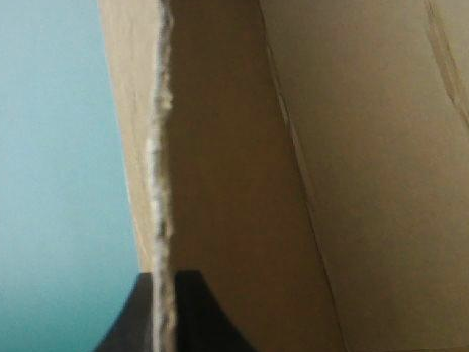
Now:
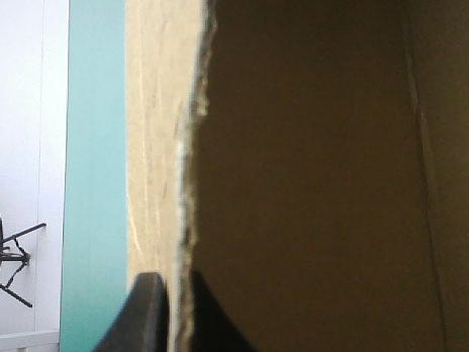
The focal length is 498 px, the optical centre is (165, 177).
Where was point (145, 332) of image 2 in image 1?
on the gripper
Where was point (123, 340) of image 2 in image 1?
on the gripper
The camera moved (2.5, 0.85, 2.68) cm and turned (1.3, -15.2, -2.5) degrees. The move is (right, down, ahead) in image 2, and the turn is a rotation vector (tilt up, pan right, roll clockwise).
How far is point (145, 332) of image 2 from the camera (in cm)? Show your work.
Match in image 1: it moves with the camera, so can't triangulate
Estimated depth ≈ 8.8 cm
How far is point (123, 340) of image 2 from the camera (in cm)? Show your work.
Match in image 1: it moves with the camera, so can't triangulate
Estimated depth ≈ 8.6 cm
